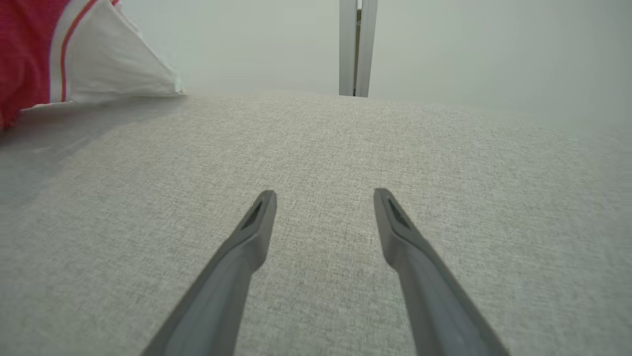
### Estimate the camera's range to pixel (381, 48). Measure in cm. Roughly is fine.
53 cm.

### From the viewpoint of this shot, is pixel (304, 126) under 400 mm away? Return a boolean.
True

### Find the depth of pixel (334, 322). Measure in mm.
109 mm.

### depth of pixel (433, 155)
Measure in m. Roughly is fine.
0.20 m.

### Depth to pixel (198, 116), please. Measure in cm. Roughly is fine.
27 cm.

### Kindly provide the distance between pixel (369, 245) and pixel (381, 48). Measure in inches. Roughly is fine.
21 in.

